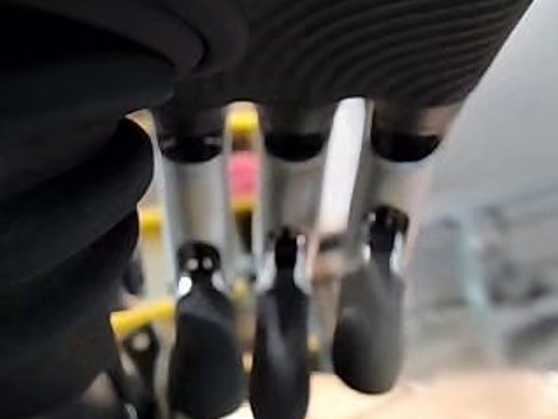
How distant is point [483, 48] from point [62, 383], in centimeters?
8.5cm.
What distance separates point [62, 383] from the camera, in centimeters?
7.8cm.
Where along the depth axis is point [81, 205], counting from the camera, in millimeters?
61mm.
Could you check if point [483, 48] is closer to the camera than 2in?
No.
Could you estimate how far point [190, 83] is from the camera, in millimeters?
96mm.
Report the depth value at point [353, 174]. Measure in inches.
5.3in.
